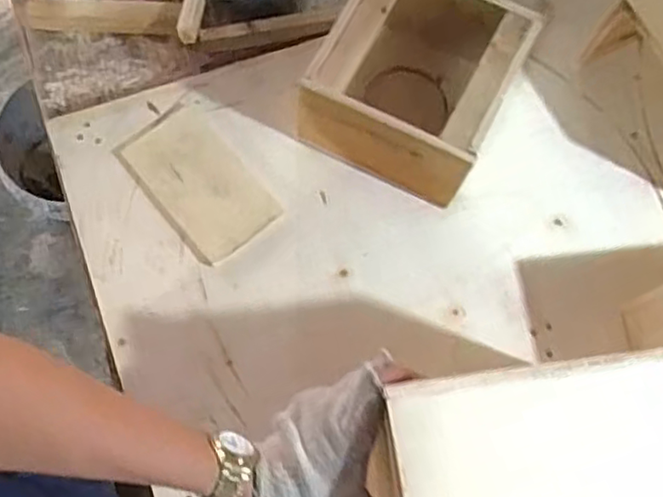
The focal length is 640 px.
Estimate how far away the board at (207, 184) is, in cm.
65.1
